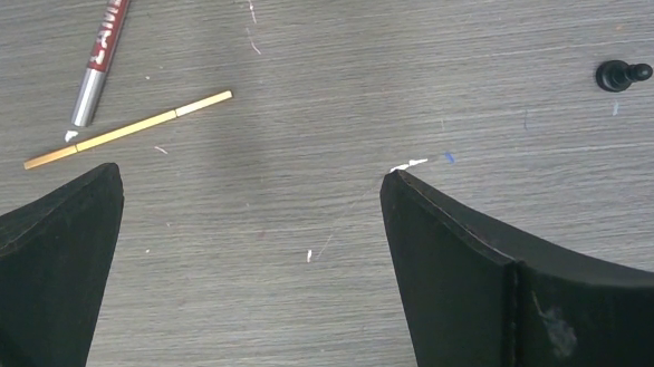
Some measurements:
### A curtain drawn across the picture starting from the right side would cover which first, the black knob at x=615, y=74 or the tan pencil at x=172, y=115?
The black knob.

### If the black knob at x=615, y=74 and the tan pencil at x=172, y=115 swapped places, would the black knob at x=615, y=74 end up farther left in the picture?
Yes.

